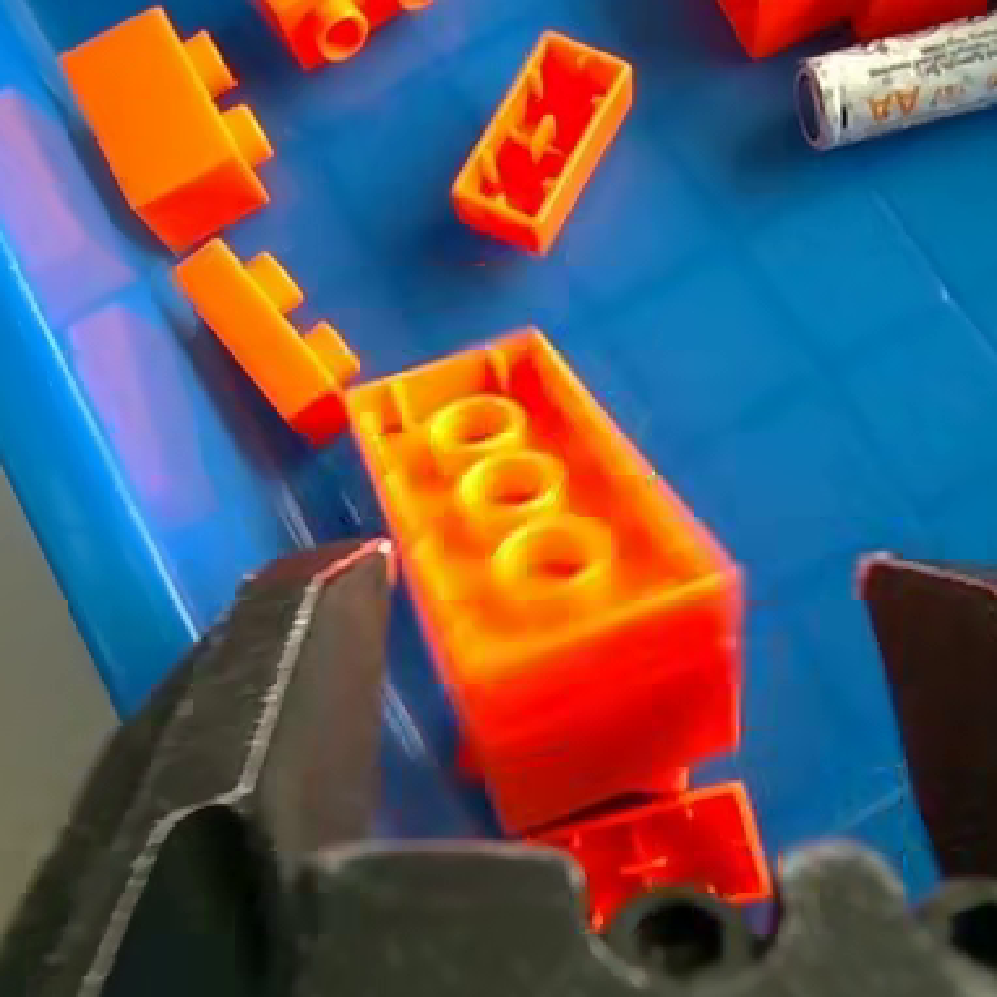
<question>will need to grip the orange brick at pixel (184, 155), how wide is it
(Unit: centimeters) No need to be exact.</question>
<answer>about 2 centimeters</answer>
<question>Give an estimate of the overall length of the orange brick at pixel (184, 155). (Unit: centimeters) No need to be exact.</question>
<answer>about 3 centimeters</answer>
